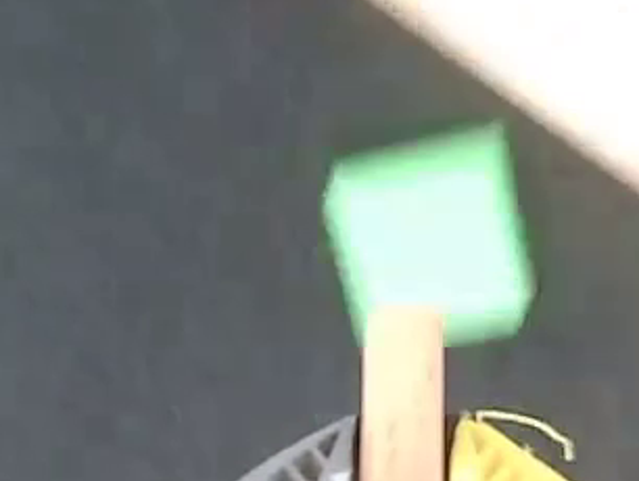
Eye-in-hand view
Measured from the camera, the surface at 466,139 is 18.8cm away.
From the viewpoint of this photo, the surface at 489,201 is 18.8cm away.
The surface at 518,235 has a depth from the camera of 19.3cm.
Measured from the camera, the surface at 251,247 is 20.5cm away.
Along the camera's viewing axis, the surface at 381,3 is 18.3cm out.
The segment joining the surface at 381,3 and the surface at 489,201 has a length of 4.3cm.
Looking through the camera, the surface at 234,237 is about 20.5cm away.
